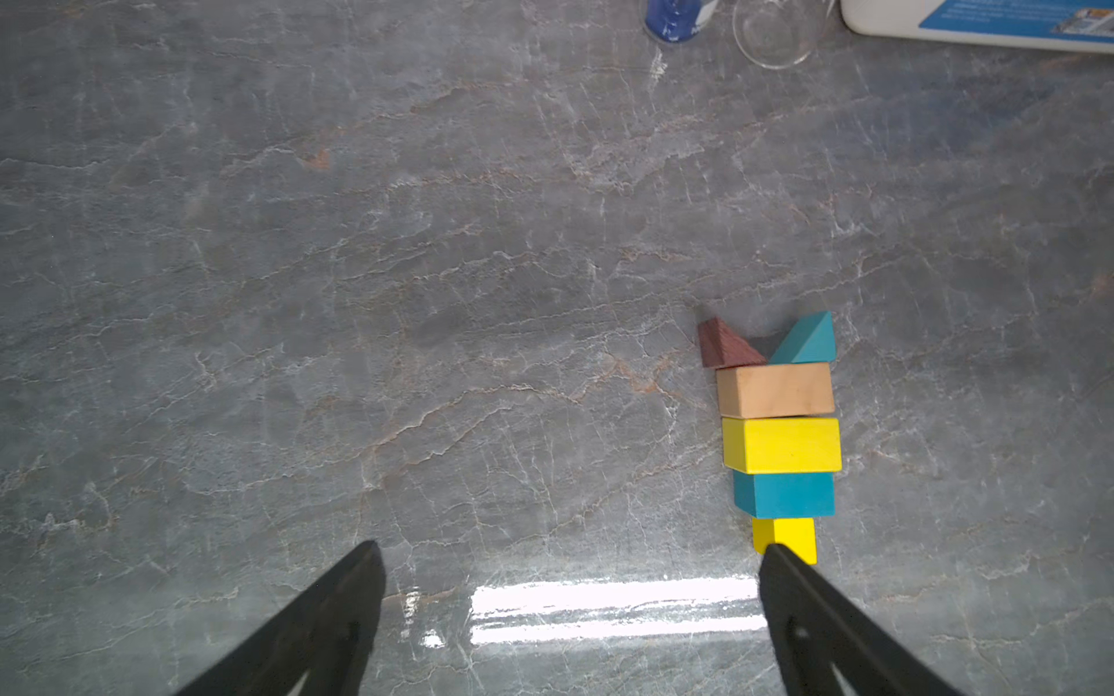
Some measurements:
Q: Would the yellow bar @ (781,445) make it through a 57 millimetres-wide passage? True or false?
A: True
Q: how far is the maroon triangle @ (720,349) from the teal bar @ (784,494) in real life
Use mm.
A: 87 millimetres
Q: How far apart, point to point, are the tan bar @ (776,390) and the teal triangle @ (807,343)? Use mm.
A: 34 millimetres
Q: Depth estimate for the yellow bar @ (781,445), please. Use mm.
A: 227 millimetres
